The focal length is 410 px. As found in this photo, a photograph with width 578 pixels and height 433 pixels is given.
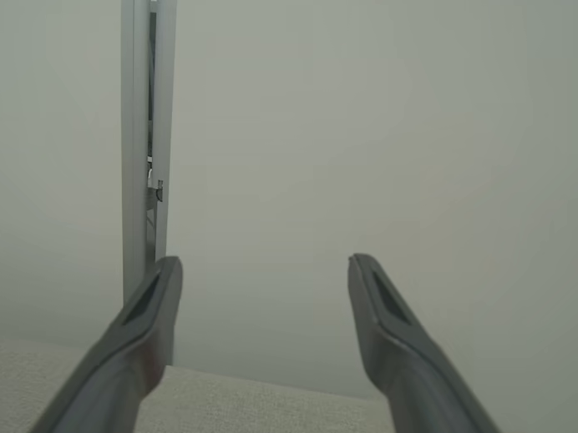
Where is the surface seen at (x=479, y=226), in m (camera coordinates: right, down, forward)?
(0.266, 0.015, 0.593)

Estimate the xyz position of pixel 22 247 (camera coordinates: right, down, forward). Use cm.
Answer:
(-45.3, 5.2, 66.2)

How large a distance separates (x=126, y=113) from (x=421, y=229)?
1.530 ft

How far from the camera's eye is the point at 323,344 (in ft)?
2.217

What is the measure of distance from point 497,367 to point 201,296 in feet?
1.568

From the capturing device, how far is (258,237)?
641 millimetres

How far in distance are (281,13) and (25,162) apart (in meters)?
0.452

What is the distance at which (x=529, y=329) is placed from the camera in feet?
2.029

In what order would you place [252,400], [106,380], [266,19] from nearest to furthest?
[106,380]
[252,400]
[266,19]

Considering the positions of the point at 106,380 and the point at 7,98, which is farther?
the point at 7,98

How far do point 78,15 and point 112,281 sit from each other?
40.9cm

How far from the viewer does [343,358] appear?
2.223ft

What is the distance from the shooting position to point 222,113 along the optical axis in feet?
1.967

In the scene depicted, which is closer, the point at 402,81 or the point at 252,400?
the point at 252,400

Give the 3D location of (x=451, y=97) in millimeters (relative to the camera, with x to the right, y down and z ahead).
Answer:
(211, -156, 556)

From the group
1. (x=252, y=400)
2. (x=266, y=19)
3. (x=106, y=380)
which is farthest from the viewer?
(x=266, y=19)

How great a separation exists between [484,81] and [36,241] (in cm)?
71.5

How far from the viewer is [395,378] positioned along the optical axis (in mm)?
80

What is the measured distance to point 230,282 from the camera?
0.666m

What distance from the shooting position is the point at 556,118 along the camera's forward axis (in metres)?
0.544

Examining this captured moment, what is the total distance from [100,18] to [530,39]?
22.25 inches

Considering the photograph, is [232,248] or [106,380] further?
[232,248]

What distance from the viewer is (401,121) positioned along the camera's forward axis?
573 millimetres
